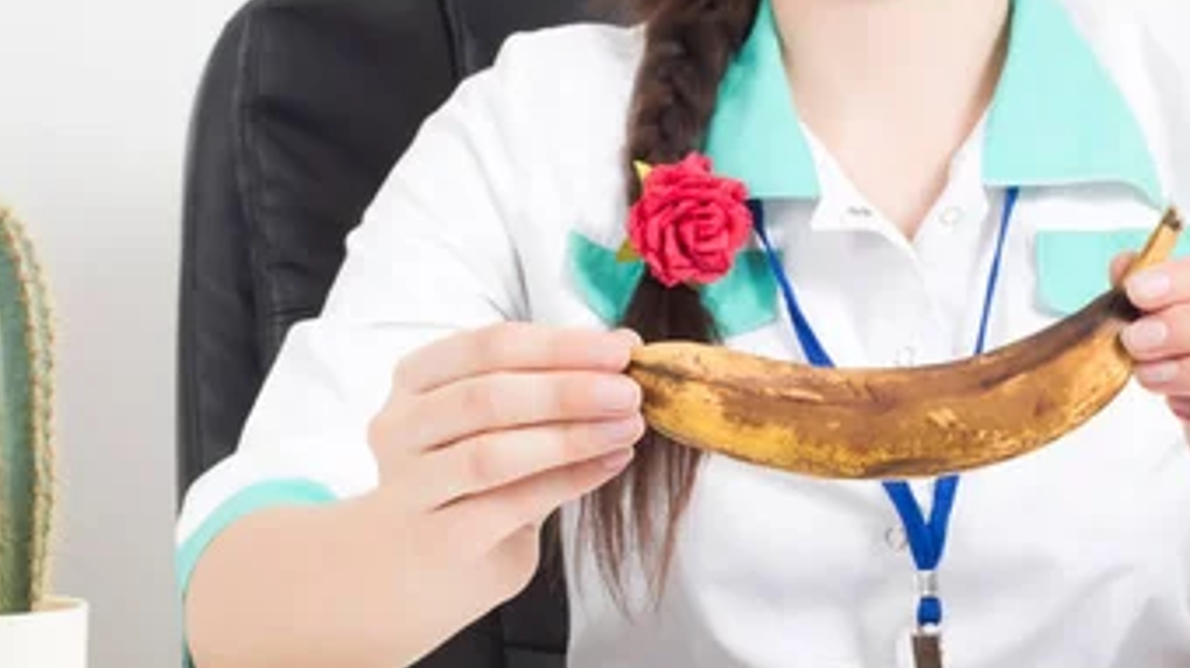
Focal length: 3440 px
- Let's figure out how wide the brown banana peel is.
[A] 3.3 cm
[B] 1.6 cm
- [A]
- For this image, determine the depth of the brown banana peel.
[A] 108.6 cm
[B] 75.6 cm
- [A]
